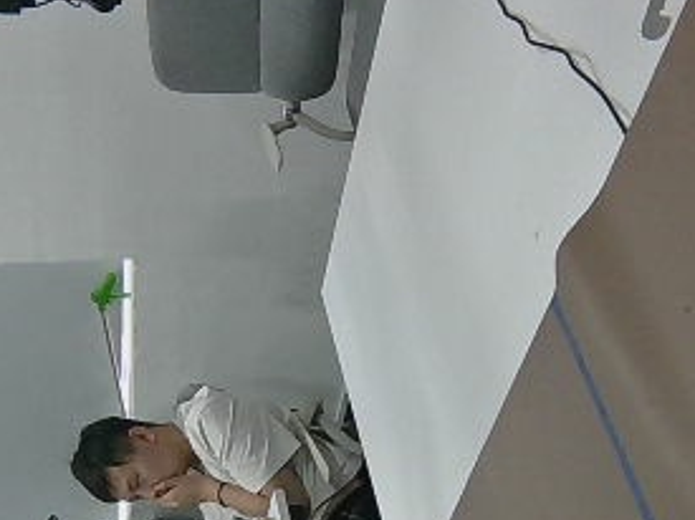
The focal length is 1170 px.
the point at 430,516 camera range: 137 centimeters
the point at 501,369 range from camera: 115 centimeters
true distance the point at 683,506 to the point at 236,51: 221 centimeters
